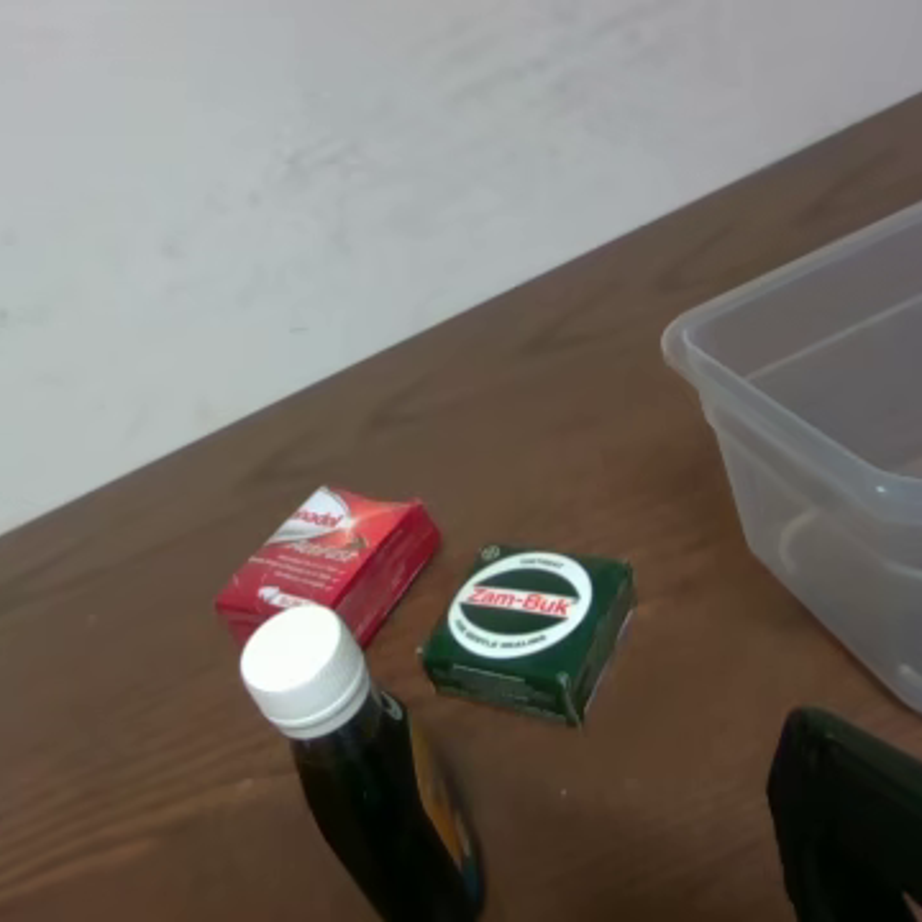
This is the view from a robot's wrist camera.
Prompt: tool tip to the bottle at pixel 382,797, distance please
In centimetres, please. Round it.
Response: 14 centimetres

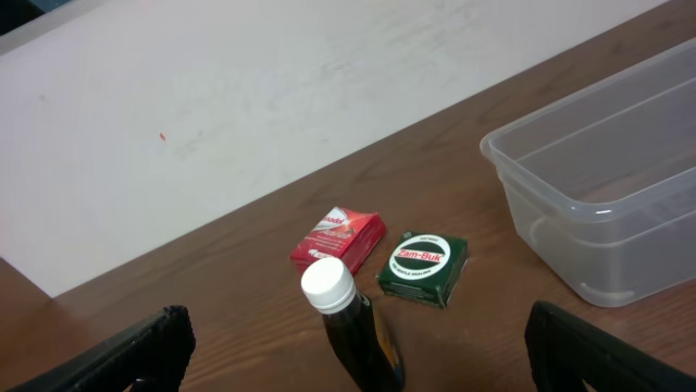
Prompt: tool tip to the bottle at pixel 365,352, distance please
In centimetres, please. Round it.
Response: 15 centimetres

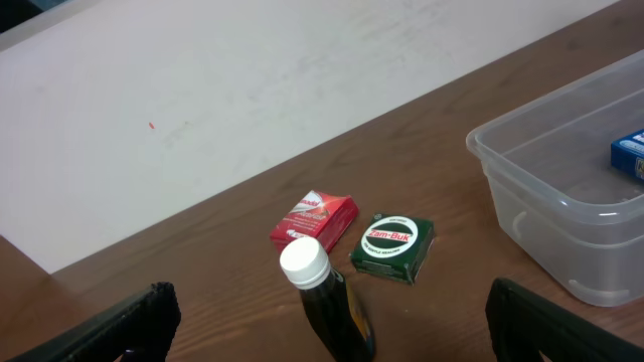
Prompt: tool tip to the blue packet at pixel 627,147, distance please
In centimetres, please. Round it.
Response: 33 centimetres

